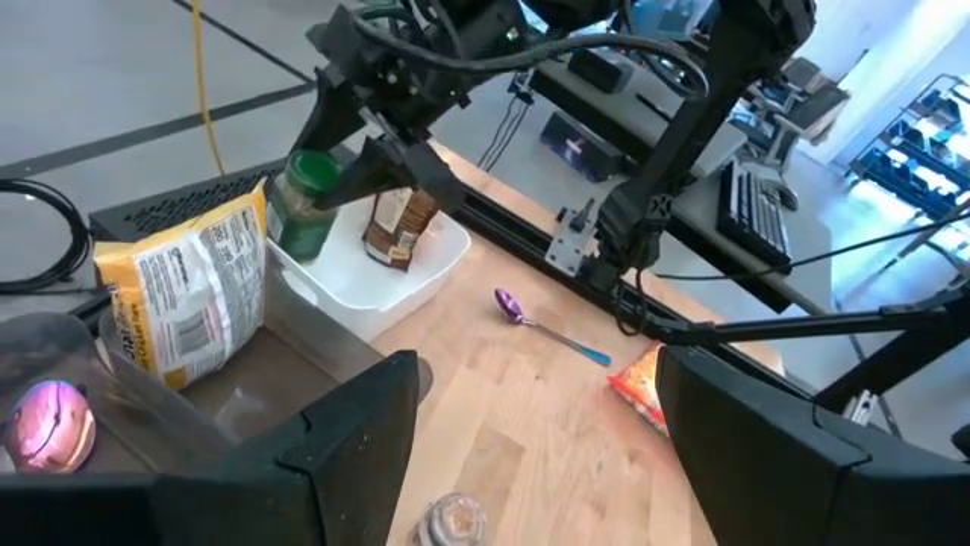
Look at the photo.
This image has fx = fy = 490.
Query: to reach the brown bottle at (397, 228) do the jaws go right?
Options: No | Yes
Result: No
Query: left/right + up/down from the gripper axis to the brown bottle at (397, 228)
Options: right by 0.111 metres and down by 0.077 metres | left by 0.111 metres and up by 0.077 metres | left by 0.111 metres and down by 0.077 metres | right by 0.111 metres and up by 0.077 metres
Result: left by 0.111 metres and down by 0.077 metres
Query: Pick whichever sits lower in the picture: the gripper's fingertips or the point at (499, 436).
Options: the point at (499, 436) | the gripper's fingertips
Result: the point at (499, 436)
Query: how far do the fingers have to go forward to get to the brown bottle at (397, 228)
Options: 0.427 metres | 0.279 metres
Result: 0.427 metres
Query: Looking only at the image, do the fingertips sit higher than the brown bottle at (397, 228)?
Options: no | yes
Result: no
